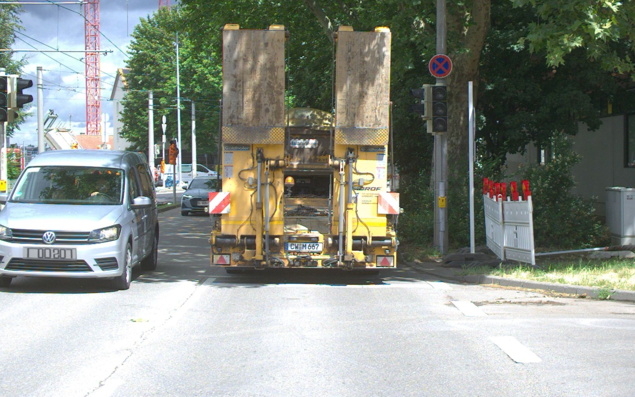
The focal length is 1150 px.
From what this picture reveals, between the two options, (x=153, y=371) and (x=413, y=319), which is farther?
(x=413, y=319)

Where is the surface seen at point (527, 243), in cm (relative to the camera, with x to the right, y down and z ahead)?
(319, 67, 1753)

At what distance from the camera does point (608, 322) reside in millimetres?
11702

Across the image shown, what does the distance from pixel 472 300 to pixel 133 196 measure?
5.57 m

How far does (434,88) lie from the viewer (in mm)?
23950

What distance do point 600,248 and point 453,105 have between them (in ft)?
11.7

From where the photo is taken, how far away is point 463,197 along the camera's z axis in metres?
21.9

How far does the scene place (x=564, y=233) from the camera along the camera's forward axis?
2086 cm

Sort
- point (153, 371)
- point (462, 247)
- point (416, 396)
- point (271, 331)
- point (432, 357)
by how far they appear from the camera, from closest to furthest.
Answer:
point (416, 396)
point (153, 371)
point (432, 357)
point (271, 331)
point (462, 247)

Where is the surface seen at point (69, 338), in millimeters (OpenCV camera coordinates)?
(-2261, 1265, 10501)

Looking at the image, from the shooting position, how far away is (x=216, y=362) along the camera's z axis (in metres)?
9.34

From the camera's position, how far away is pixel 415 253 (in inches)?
796

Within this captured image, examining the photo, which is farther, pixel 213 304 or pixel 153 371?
pixel 213 304

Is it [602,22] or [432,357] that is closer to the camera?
[432,357]

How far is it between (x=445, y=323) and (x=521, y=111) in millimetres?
14369

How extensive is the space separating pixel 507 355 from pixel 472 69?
47.4 ft

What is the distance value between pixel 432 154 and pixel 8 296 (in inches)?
621

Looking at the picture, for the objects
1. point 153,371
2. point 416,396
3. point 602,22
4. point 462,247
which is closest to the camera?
point 416,396

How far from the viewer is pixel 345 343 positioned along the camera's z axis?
10.3m

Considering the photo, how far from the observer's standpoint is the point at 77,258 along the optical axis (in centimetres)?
1450

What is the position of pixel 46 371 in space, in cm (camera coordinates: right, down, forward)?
(-205, 130, 870)

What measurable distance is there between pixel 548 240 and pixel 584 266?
173 inches

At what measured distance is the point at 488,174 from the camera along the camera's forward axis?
21983 millimetres
